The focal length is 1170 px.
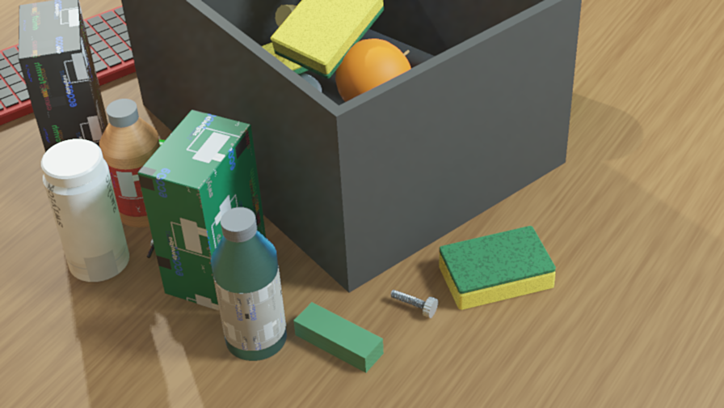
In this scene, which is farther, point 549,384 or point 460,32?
point 460,32

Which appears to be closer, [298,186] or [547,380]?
[547,380]

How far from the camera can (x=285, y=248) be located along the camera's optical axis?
1.20 metres

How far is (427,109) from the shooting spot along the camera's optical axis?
1.08 meters

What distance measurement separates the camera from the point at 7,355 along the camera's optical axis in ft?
3.64

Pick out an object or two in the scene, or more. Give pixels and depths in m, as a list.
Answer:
- sponge (496, 267): 1.129 m
- box (60, 73): 1.193 m
- bottle (248, 288): 1.028 m

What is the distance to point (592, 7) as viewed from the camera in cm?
150.3

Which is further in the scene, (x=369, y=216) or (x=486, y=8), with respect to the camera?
(x=486, y=8)

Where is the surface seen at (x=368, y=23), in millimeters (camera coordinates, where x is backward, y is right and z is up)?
(-1184, 6, 183)

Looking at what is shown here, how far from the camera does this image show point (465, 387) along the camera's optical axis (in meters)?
1.06

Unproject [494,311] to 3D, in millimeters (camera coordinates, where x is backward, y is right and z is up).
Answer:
(-1126, 127, -103)

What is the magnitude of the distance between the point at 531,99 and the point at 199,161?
34.4cm

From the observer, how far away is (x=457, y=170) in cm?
116.0

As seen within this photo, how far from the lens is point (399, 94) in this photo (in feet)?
3.42

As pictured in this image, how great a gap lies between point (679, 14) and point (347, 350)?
693mm

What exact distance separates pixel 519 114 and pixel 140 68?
449 millimetres

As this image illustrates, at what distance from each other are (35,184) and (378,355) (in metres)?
0.46

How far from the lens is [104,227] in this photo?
1.13 m
